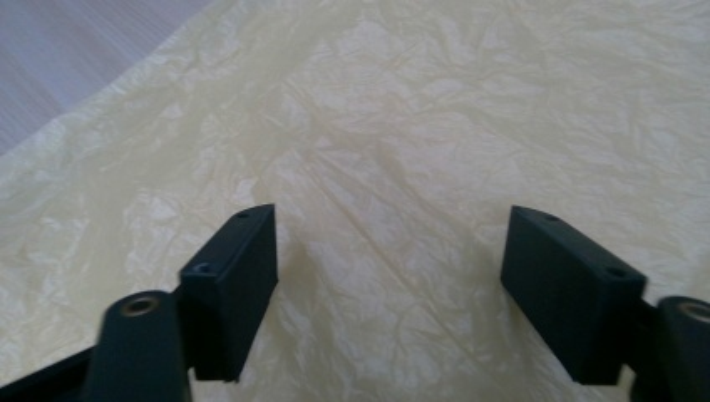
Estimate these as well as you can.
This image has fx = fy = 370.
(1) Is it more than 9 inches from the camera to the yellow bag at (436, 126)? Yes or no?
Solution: No.
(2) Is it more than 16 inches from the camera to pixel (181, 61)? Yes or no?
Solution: No.
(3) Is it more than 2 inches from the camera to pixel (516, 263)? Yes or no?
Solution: Yes.
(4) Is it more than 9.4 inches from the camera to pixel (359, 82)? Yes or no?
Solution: No.
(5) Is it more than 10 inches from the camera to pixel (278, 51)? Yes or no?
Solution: No.
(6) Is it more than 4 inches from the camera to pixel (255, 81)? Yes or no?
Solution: Yes.
